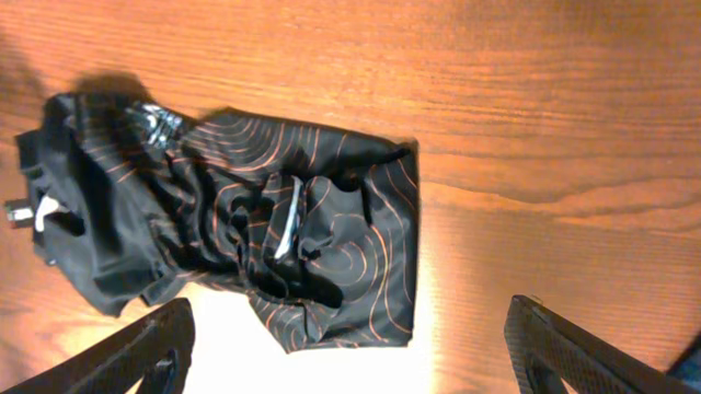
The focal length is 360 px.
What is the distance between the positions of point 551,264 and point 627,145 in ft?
0.376

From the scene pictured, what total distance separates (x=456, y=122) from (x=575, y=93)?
0.309 ft

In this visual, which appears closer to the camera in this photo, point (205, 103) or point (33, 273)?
point (205, 103)

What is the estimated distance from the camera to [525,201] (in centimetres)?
30.4

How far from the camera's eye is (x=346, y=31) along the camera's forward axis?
29.4 centimetres

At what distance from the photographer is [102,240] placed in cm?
30.6

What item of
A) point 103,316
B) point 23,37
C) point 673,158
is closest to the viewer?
point 673,158

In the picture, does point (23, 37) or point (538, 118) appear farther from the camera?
point (23, 37)

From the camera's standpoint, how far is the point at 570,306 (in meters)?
0.318

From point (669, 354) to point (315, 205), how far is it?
0.341 meters

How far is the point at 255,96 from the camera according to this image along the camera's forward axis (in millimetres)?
317

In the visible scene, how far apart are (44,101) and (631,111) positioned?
0.527m

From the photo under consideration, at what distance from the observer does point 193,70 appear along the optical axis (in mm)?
319

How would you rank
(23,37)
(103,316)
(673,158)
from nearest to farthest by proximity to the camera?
(673,158) < (23,37) < (103,316)

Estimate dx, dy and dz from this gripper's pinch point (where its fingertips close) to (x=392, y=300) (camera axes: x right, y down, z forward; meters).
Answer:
(0.041, 0.061, 0.229)

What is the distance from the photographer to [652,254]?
0.298 metres

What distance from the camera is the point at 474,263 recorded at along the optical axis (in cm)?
32.2

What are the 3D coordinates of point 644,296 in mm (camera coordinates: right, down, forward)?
(259, 88, 306)

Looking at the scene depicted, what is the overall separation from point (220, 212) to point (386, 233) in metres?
0.152

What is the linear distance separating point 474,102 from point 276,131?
17.1 cm

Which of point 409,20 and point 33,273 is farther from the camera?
point 33,273

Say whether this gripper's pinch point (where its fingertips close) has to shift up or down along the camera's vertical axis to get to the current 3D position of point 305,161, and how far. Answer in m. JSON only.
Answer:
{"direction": "up", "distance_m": 0.064}

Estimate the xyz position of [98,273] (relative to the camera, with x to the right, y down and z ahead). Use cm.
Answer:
(-22.2, 6.9, 31.4)

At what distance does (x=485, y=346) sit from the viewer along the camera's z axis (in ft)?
1.107

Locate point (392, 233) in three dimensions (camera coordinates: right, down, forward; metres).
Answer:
(0.038, 0.032, 0.299)

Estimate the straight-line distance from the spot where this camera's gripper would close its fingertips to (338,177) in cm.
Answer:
21.6

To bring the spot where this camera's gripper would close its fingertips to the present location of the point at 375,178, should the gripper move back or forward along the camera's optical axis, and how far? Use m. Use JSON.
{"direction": "forward", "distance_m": 0.202}
